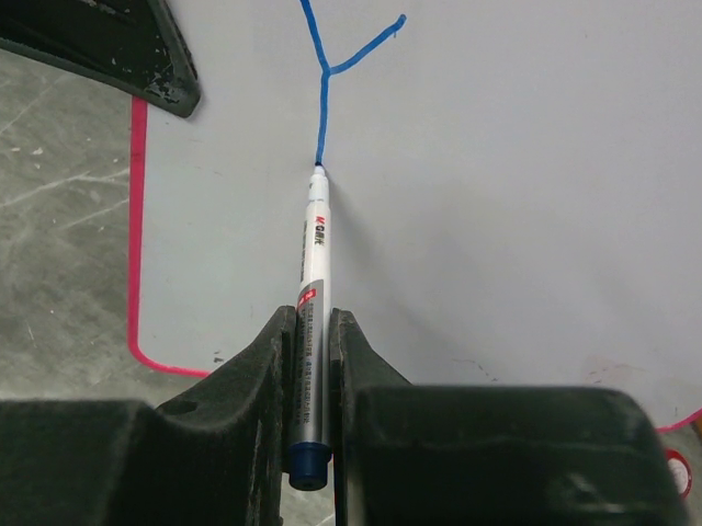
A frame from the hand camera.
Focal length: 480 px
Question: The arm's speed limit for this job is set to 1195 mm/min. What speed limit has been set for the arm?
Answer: The arm's speed limit is set to 1195 mm/min.

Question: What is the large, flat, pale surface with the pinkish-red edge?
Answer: A whiteboard

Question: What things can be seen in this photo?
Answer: Gripper, marker, whiteboard, blue line, floor

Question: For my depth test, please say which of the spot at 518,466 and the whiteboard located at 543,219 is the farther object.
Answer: the whiteboard located at 543,219

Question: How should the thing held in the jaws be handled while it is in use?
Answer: Grip it firmly around the barrel and press the tip only lightly so it isn't damaged.

